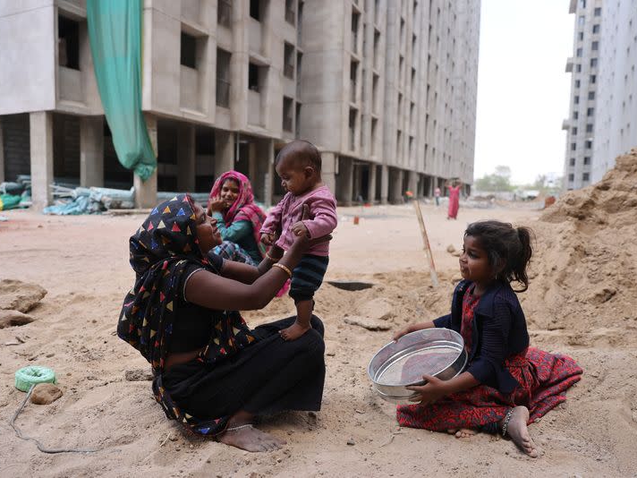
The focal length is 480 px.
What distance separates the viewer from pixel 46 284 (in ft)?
17.2

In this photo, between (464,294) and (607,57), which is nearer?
(464,294)

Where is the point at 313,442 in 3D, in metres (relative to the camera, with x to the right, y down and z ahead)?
(-0.02, 0.91, 2.13)

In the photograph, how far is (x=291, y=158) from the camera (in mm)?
2636

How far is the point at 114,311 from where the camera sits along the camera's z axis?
4.28m

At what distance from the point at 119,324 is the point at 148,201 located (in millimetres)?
14400

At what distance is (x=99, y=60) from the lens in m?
14.7

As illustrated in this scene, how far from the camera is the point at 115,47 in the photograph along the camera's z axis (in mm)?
14521

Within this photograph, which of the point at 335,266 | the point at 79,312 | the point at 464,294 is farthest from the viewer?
the point at 335,266

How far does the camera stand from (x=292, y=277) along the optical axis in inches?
100

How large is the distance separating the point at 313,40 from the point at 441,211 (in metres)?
11.3

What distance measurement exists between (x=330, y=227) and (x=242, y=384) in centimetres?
88

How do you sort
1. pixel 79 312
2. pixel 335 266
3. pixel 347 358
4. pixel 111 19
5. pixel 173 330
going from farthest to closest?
pixel 111 19 > pixel 335 266 > pixel 79 312 > pixel 347 358 > pixel 173 330

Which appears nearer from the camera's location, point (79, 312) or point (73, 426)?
point (73, 426)

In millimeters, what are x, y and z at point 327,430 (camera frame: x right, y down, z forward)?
(45, 906, 2268)

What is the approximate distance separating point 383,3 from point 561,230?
29455mm

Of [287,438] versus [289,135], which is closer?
[287,438]

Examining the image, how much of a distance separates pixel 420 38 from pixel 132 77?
1145 inches

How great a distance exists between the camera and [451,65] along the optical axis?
4992 cm

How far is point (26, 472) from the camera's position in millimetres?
1846

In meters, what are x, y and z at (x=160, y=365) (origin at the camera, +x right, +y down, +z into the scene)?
(-0.70, 0.56, 2.12)

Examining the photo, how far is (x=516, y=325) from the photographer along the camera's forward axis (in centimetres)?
219

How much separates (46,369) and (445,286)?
12.5 feet
